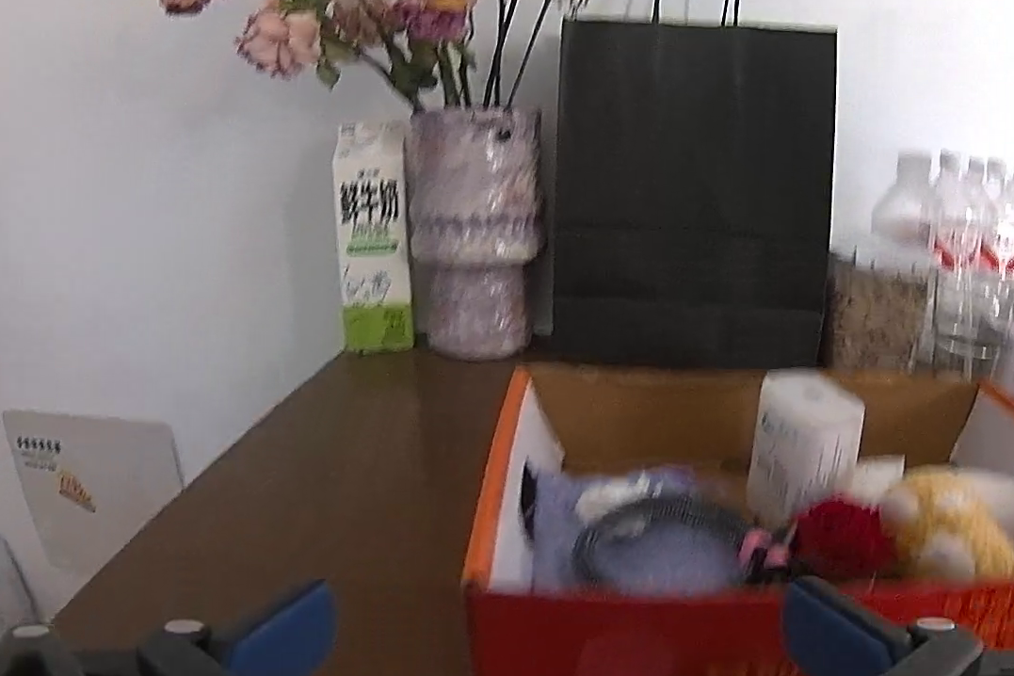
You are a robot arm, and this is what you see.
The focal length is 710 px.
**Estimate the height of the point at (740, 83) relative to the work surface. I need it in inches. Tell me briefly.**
Measured up from the work surface, the point at (740, 83) is at 10.6 inches.

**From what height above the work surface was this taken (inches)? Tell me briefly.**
The camera is 8.9 inches above the work surface.

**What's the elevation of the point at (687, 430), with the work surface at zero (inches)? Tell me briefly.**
Measured up from the work surface, the point at (687, 430) is at 1.2 inches.

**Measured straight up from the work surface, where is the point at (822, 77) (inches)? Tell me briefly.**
Relative to the work surface, the height of the point at (822, 77) is 11.0 inches.

